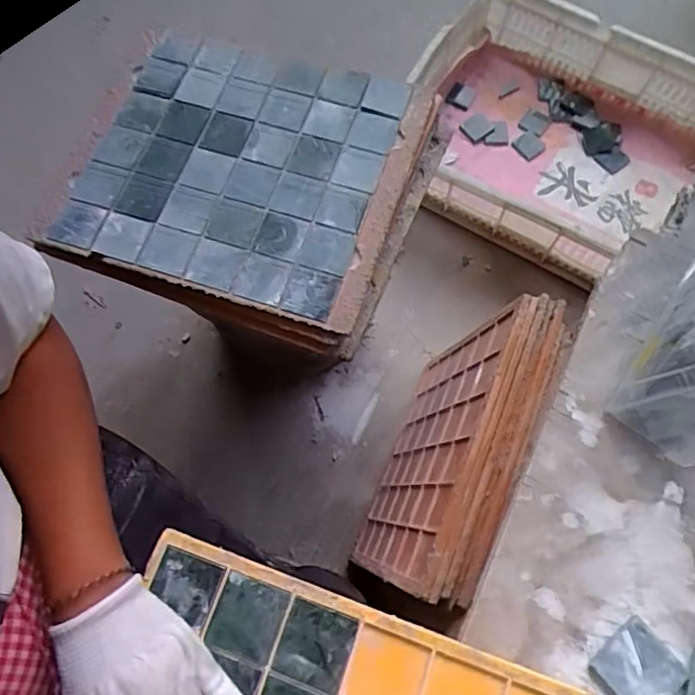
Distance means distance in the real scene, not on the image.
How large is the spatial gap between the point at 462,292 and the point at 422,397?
0.659 ft

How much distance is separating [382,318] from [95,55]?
0.570 metres

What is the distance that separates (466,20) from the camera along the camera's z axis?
808 millimetres

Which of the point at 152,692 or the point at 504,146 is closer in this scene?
the point at 152,692

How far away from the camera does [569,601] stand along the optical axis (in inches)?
16.17

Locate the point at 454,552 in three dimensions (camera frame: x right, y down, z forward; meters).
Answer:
(0.102, 0.195, 0.543)

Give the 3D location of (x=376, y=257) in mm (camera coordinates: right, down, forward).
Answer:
(29, -90, 572)

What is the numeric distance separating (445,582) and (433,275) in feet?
1.794

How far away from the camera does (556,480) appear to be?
43.9 cm

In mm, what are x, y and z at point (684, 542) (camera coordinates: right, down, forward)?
(249, 144, 422)

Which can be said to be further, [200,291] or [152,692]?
[200,291]

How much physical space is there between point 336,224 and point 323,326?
10.6 cm

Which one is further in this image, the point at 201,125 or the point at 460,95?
the point at 460,95

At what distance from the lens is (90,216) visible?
1.831 feet

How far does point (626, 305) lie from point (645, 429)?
10.5 cm

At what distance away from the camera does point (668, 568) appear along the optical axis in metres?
0.416

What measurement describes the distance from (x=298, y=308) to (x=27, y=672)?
13.80 inches

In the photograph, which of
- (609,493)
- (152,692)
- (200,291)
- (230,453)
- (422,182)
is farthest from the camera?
(230,453)

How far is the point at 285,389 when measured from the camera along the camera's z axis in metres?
0.923

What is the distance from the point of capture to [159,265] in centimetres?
55.3

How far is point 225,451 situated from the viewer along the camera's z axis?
35.30 inches

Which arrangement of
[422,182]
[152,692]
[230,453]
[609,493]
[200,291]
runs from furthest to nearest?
[230,453]
[422,182]
[200,291]
[609,493]
[152,692]

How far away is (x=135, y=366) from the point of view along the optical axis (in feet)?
3.036
